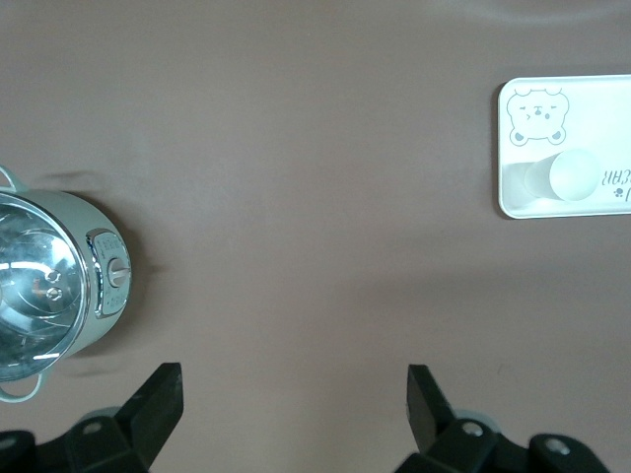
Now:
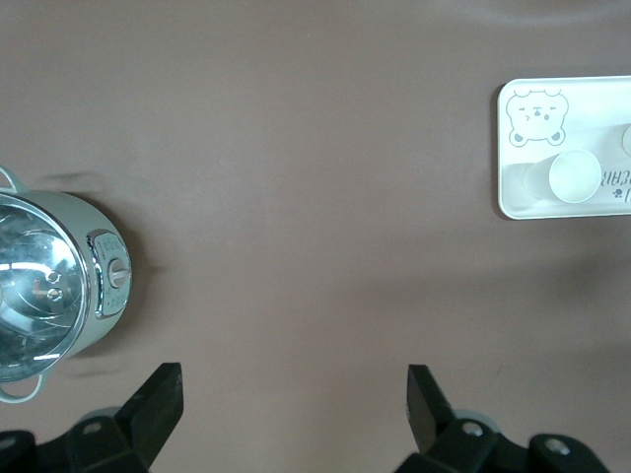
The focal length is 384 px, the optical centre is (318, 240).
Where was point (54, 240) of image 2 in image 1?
[54, 240]
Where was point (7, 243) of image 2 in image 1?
[6, 243]
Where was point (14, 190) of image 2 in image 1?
[13, 189]
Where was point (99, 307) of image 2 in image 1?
[98, 307]
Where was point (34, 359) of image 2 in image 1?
[33, 358]
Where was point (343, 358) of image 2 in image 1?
[343, 357]
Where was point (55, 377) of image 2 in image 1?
[55, 377]
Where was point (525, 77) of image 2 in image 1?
[525, 76]
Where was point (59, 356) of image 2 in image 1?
[59, 355]
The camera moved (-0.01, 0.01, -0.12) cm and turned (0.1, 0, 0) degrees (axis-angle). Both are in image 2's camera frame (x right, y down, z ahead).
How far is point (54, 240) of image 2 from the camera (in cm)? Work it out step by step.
In image 1: (54, 240)
Lens distortion: small
Corrected for the turn = (54, 240) rotated by (-0.1, 0, 0) degrees = (54, 241)
Parallax in y = 241 - 240 = 1 px, too small to triangulate
Depth ≈ 54.8 cm
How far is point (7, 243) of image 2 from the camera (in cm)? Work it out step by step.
In image 1: (6, 243)
Lens distortion: small
Corrected for the turn = (6, 243) rotated by (-0.1, 0, 0) degrees = (6, 244)
Parallax in x = 6 - 7 = -1 px, too small to triangulate
Depth ≈ 54.6 cm
